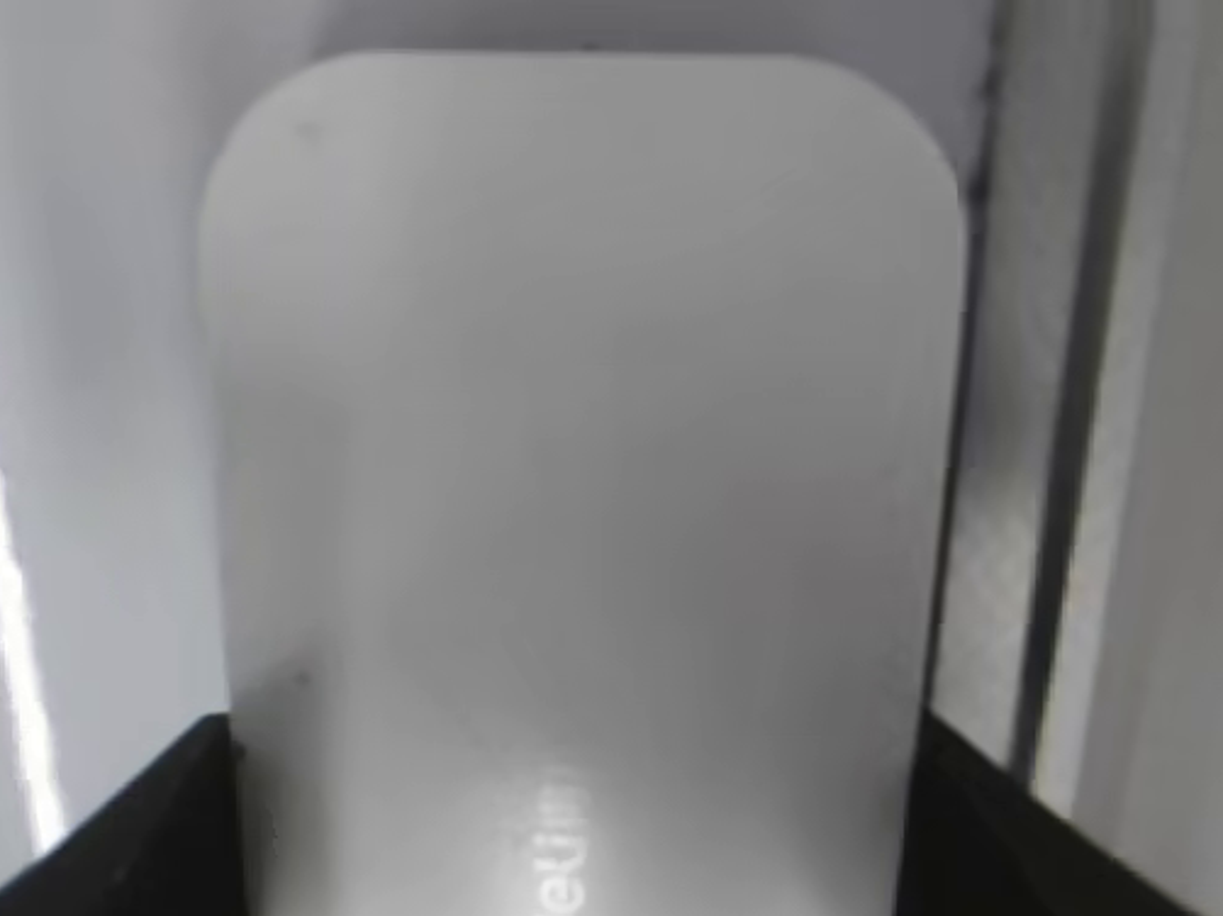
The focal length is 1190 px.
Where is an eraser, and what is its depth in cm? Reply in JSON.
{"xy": [568, 439], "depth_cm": 10.2}
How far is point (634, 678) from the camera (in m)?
0.107
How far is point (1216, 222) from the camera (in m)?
0.128
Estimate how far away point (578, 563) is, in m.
0.105
